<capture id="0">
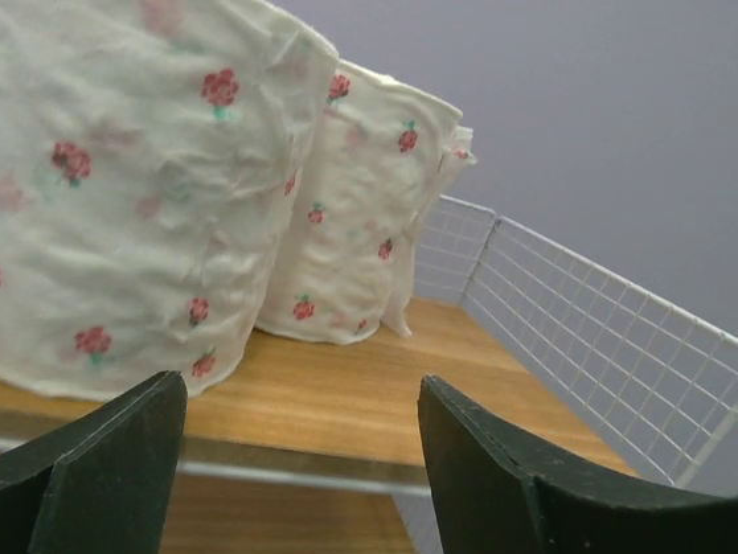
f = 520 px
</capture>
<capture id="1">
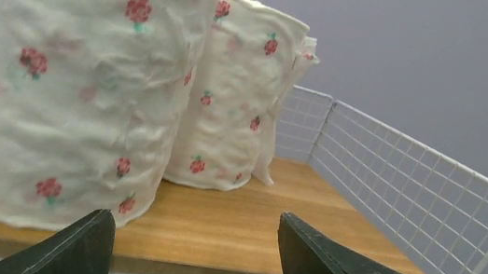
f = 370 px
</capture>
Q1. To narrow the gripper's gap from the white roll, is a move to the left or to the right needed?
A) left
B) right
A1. A)

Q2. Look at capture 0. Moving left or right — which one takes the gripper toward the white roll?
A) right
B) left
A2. B)

